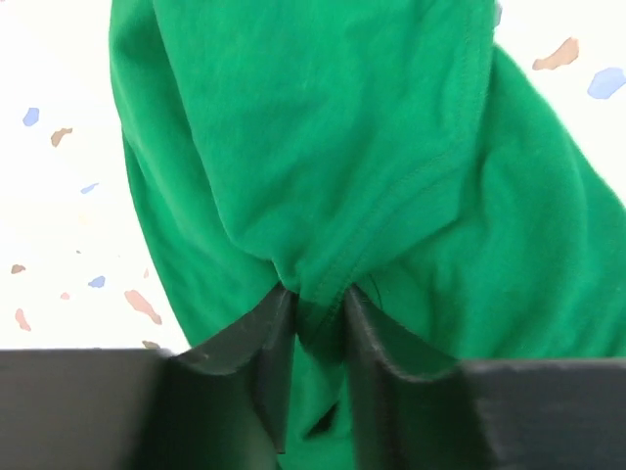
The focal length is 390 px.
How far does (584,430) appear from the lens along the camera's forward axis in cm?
3.0

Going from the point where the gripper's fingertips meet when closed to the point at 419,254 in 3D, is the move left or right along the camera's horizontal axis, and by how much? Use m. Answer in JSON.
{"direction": "right", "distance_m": 0.044}

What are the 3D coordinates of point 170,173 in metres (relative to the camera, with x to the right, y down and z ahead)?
(-0.062, -0.028, 0.160)

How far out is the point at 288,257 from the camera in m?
0.14

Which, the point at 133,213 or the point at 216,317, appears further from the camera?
the point at 133,213

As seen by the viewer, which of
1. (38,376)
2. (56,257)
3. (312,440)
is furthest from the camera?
(56,257)

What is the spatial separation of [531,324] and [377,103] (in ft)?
0.37

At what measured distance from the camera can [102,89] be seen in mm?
208

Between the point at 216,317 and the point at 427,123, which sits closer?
the point at 427,123

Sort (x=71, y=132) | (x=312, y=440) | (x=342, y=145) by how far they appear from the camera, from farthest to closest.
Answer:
(x=71, y=132), (x=312, y=440), (x=342, y=145)

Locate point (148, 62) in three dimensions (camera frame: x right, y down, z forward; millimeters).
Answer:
(-71, -73, 156)

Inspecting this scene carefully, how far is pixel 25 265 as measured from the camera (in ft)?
0.81

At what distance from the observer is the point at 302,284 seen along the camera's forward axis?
0.14 m

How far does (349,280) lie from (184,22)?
113 millimetres

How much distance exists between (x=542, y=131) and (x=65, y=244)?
263mm

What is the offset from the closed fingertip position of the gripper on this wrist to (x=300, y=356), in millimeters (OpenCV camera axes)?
(-7, 29, 5)

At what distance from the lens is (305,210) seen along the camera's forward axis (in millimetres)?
144

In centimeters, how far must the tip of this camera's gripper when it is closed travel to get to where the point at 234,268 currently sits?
4.1

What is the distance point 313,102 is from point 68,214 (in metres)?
0.18

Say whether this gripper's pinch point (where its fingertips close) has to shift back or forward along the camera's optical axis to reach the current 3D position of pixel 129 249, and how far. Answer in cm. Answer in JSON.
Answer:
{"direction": "forward", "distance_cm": 7.5}

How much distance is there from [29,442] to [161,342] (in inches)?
8.71

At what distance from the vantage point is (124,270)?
0.749 ft

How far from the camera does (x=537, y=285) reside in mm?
158

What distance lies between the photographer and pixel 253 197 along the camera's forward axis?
0.465 ft

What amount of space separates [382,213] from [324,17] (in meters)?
0.08

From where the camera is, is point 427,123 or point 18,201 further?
point 18,201

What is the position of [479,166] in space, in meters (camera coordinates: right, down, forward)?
(0.066, -0.031, 0.158)
